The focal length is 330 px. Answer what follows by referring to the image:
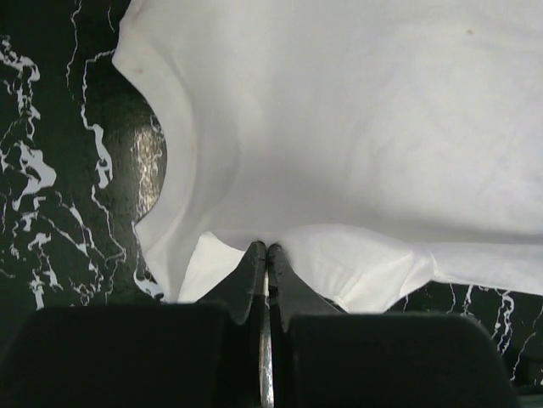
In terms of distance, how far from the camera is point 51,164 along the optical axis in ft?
0.878

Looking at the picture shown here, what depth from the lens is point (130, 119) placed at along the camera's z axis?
26.5 centimetres

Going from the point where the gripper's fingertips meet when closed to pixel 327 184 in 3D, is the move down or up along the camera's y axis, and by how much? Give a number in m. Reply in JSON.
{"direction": "up", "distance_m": 0.040}

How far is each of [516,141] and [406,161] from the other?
0.370ft

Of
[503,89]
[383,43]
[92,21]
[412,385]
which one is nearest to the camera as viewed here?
[412,385]

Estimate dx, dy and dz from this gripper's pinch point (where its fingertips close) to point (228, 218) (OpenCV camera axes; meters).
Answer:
(-0.038, -0.009, 0.154)

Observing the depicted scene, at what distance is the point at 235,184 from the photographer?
293mm

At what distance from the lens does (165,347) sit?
0.031 meters

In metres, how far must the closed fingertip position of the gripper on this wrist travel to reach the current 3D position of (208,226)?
0.164

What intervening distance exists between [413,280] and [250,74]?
253 millimetres

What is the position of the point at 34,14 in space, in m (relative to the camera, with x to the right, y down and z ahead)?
(-0.170, -0.138, 0.234)

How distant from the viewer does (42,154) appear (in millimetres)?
264

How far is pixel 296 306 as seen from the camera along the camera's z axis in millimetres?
78

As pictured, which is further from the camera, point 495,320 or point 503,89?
point 495,320

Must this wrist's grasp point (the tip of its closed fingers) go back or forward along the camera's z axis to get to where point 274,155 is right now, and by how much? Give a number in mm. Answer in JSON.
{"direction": "forward", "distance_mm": 140}

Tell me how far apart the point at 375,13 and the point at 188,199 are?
0.716 feet

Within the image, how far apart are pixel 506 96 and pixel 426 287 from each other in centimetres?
20.4

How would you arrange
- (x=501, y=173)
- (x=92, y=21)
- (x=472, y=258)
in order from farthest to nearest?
(x=472, y=258) > (x=501, y=173) > (x=92, y=21)

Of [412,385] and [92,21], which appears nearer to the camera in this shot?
[412,385]

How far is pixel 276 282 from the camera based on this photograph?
0.312ft

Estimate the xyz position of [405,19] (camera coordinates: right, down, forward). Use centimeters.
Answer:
(10.8, -15.4, 26.8)

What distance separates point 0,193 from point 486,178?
1.444ft

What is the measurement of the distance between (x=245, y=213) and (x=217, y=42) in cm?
14.3

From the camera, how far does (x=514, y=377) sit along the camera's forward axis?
0.427 metres

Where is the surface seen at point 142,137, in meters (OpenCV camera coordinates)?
(-0.107, -0.057, 0.270)

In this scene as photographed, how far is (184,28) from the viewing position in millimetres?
250

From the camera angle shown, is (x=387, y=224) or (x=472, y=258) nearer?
(x=387, y=224)
